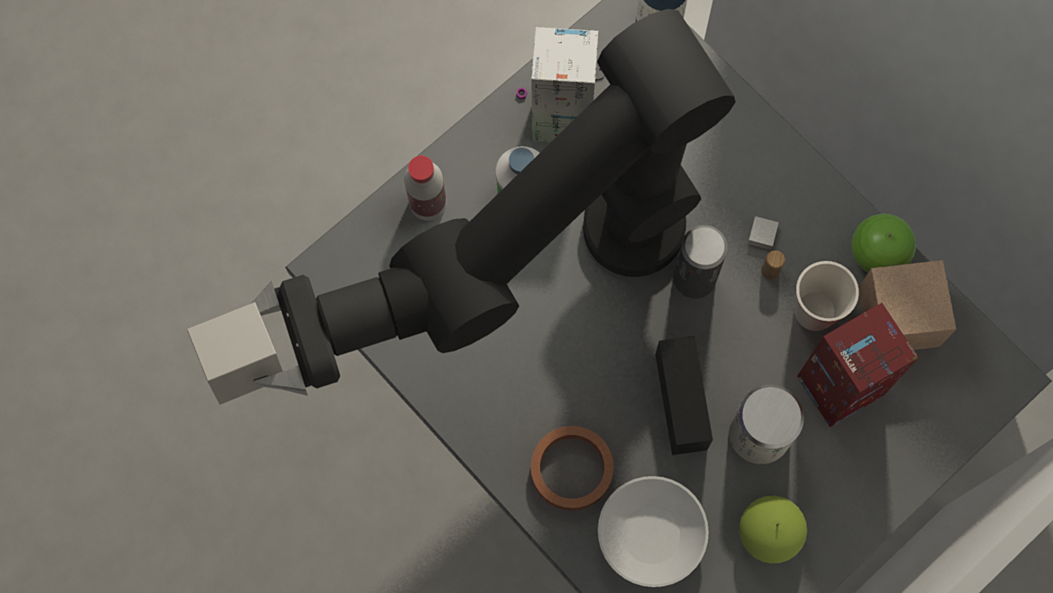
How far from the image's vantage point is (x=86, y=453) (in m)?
2.75

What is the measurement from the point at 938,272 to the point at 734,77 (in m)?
0.37

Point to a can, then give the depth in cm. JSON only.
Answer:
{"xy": [699, 261], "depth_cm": 188.4}

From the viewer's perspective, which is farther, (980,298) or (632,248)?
(980,298)

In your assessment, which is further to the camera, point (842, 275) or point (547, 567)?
point (547, 567)

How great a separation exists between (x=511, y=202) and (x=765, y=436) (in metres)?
0.44

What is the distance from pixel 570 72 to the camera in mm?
1881

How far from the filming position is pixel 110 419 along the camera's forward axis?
9.087ft

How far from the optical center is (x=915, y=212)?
2483 millimetres

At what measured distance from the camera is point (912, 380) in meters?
1.98

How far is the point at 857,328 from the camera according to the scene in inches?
70.83

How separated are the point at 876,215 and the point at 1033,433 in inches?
36.75

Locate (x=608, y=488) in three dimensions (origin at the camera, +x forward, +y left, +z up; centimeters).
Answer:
(194.5, -9.7, -22.8)

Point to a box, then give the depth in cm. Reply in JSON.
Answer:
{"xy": [857, 364], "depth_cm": 178.8}

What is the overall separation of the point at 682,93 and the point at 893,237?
0.51 metres

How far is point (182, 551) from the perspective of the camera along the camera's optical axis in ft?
8.88

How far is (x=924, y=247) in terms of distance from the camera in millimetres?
2549

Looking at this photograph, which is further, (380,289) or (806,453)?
(806,453)

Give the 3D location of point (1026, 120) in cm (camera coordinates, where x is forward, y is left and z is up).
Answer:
(202.6, -61.7, 21.8)
